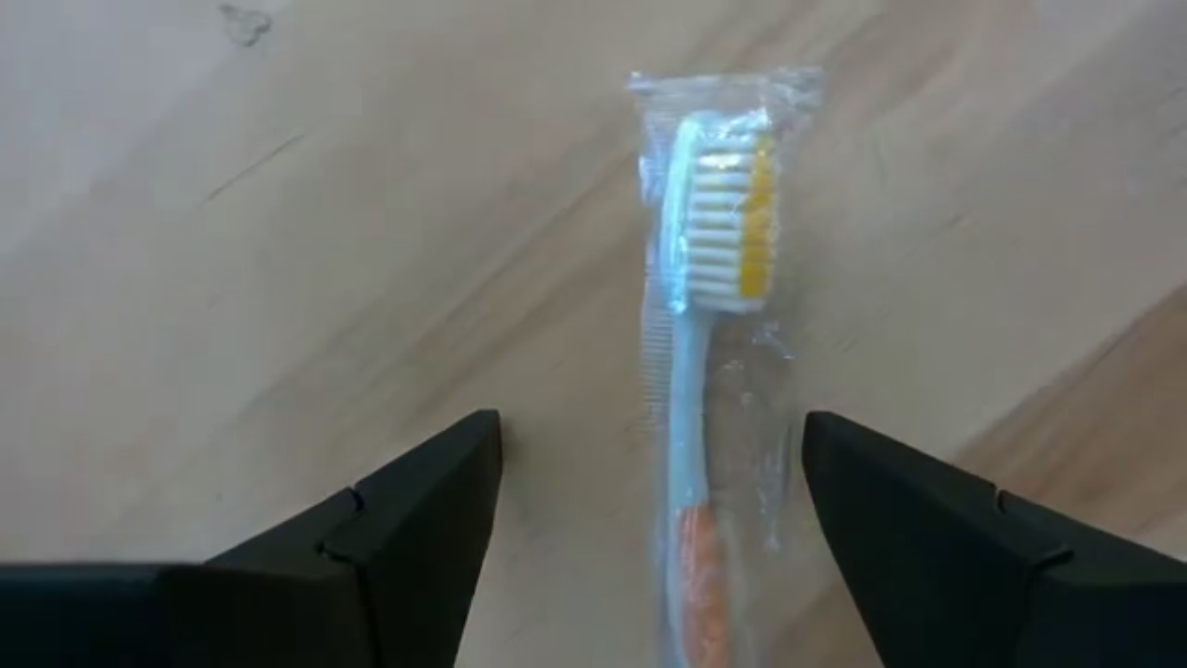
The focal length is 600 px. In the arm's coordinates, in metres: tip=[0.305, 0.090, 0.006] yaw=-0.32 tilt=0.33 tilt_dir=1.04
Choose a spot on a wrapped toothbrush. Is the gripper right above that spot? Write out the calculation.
Wrapped toothbrush: at (703, 316)
Where the gripper would land: (650, 441)
Error right in the image: about 0.008 m
Error up in the image: about 0.023 m
Image right, in the arm's axes = (cos(yaw), sin(yaw)) = (cos(-0.32), sin(-0.32)) = (0.949, -0.315)
Image up, in the arm's axes = (-sin(yaw), cos(yaw)) = (0.315, 0.949)
Move = error right * image right + error up * image up = 0.008 * (0.949, -0.315) + 0.023 * (0.315, 0.949) = (0.015, 0.019) m
Target = tip + move = (0.305, 0.090) + (0.015, 0.019) = (0.320, 0.109) m
Length of the move = sqrt(0.015^2 + 0.019^2) = 0.024 m
Lined up (within 0.02 m)? 0.024 >= 0.02, so no
